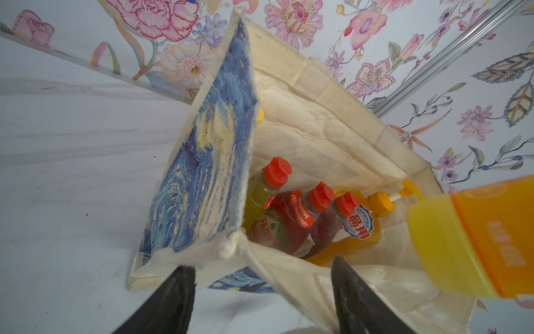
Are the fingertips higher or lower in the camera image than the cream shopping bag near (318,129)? lower
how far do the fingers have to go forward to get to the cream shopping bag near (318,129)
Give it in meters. 0.171 m
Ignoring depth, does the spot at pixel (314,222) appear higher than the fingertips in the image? yes
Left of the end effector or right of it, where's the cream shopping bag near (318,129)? right
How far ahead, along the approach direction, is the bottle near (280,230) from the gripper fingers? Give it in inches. 5.5 in
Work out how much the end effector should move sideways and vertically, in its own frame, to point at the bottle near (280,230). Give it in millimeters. 24 mm to the right / 118 mm down
